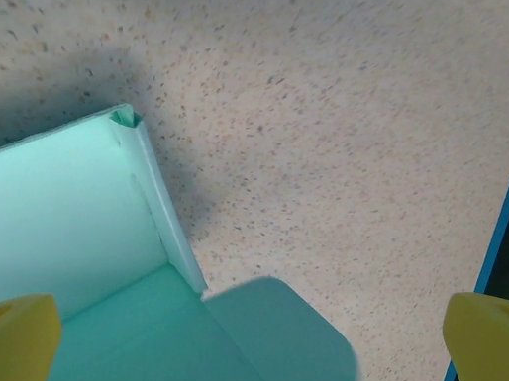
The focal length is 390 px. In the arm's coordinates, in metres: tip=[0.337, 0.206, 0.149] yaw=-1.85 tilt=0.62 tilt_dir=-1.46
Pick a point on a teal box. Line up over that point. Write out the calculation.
Teal box: pixel (63, 212)
Where the gripper would land: (104, 184)
Gap right in the picture ~ -0.022 m
Gap up in the picture ~ -0.010 m
Picture right, in the arm's axes = (cos(yaw), sin(yaw)) = (cos(-1.85), sin(-1.85)) = (-0.276, -0.961)
Picture up, in the arm's axes = (-sin(yaw), cos(yaw)) = (0.961, -0.276)
Move = gap right * picture right + gap up * picture up = -0.022 * (-0.276, -0.961) + (-0.010) * (0.961, -0.276) = (-0.004, 0.024) m
New position = tip + move = (0.337, 0.206) + (-0.004, 0.024) = (0.333, 0.230) m
Distance to move = sqrt((-0.004)**2 + 0.024**2) = 0.024 m
Lined up before moving (within 0.02 m)? 0.024 >= 0.02, so no
